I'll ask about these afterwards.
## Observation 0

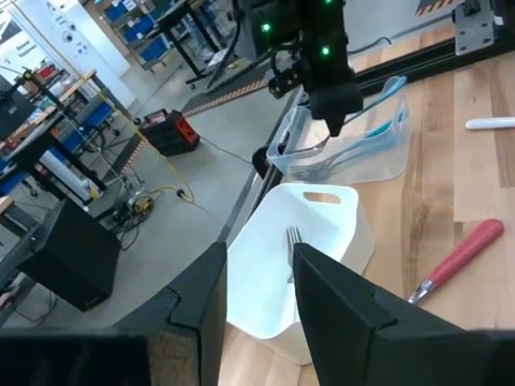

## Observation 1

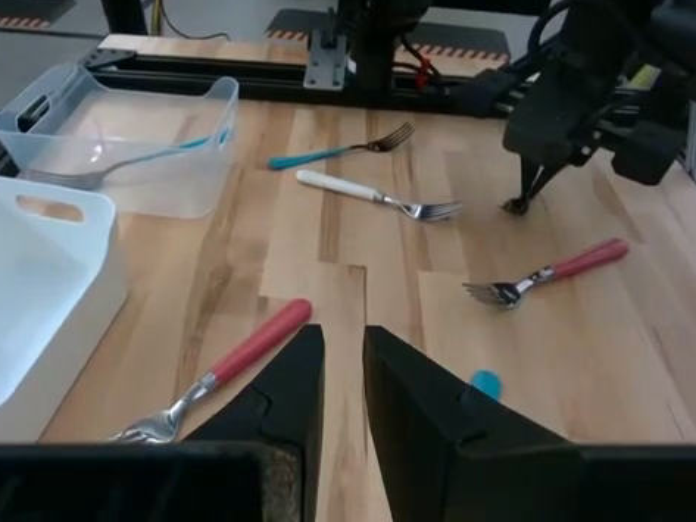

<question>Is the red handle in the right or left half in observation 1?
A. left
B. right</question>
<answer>A</answer>
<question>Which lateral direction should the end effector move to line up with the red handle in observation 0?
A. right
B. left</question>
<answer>A</answer>
